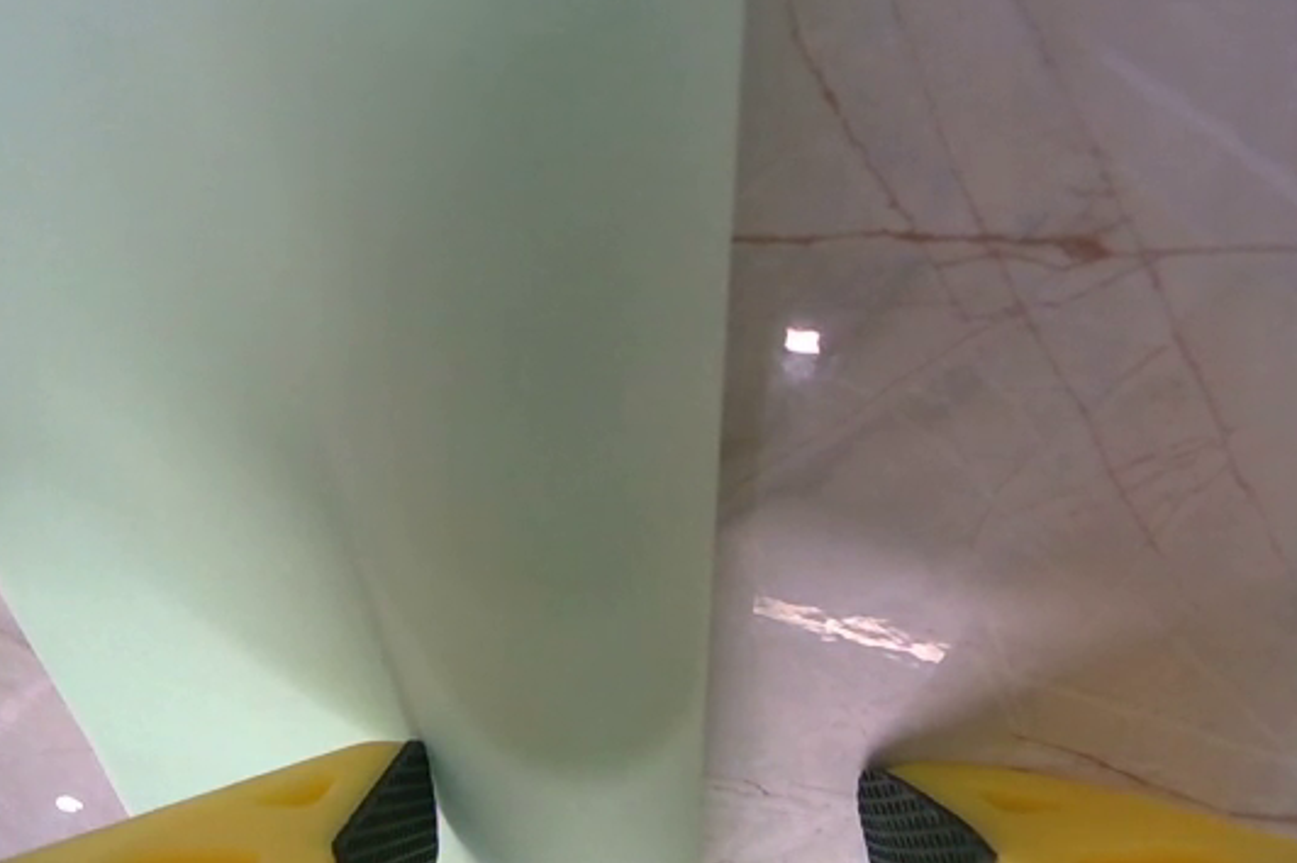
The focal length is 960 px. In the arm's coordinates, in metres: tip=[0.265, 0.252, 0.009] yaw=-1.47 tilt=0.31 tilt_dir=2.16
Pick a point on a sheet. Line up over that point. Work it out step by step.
Sheet: pixel (320, 327)
Spot straight below the gripper: (669, 772)
Gap right in the picture ≈ -0.027 m
Gap up in the picture ≈ 0.047 m
Picture right, in the arm's axes = (cos(yaw), sin(yaw)) = (cos(-1.47), sin(-1.47)) = (0.101, -0.995)
Picture up, in the arm's axes = (-sin(yaw), cos(yaw)) = (0.995, 0.101)
Move = gap right × picture right + gap up × picture up = -0.027 × (0.101, -0.995) + 0.047 × (0.995, 0.101) = (0.044, 0.032) m
Goal = tip + move = (0.265, 0.252) + (0.044, 0.032) = (0.309, 0.284) m
Length of the move = √(0.044² + 0.032²) = 0.054 m
Already lined up (within 0.02 m)? 0.054 ≥ 0.02, so no
